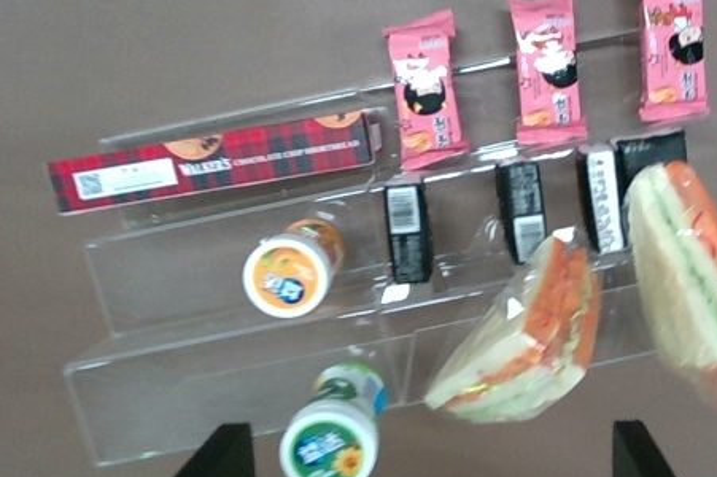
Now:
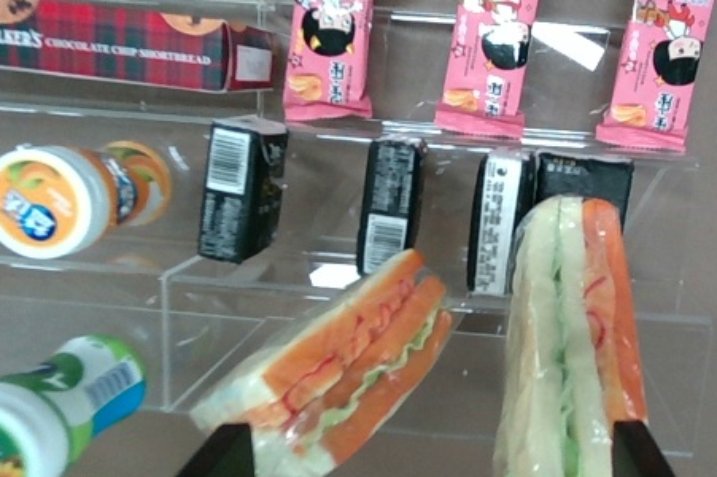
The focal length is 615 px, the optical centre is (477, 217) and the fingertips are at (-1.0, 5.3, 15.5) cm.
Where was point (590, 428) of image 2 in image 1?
out of view
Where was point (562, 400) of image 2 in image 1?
[706, 296]
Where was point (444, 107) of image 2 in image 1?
[524, 128]
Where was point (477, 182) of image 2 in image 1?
[580, 175]
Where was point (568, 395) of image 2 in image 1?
[708, 291]
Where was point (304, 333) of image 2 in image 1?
[528, 301]
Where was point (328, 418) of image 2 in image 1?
[568, 347]
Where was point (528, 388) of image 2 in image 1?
[680, 296]
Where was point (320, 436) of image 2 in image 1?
[570, 358]
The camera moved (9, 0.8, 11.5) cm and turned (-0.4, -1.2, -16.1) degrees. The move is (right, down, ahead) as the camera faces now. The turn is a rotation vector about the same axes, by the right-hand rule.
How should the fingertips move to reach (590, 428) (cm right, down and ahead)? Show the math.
In image 1: out of view, so can't triangulate
Depth by eye ~ 23.3 cm
Right of the camera = (x - centre x) * depth / focal length = (590 - 477) * 23.3 / 615 = 4.3 cm
Down from the camera = (y - centre y) * depth / focal length = (428 - 217) * 23.3 / 615 = 8.0 cm
Offset = (right, down, depth) - fingertips = (4.3, 8.0, 23.3) - (-1.0, 5.3, 15.5) = (5.3, 2.7, 7.8) cm
Would closing now pinch that exact spot? no
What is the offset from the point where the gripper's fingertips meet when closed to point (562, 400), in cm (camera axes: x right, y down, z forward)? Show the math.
In image 1: (706, 296)
Lens distortion: small
Corrected for the turn = (706, 296) rotated by (0.4, 1.2, 16.1) degrees = (690, 355)
Disparity in x = 690 - 562 = 128 px
Pixels from centre = 690 - 477 = 213 px
Depth = (focal length * move right - pixels from centre * move ahead) / disparity = (615 * 9 - 213 * 11.5) / 128 = (5535 - 2449.5) / 128 = 3085.5 / 128 = 24.1 cm
Right of the camera = (x - centre x) * depth / focal length = (562 - 477) * 24.1 / 615 = 3.3 cm
Down from the camera = (y - centre y) * depth / focal length = (400 - 217) * 24.1 / 615 = 7.2 cm
Offset = (right, down, depth) - fingertips = (3.3, 7.2, 24.1) - (-1.0, 5.3, 15.5) = (4.3, 1.9, 8.6) cm
Would closing now pinch that exact spot? no
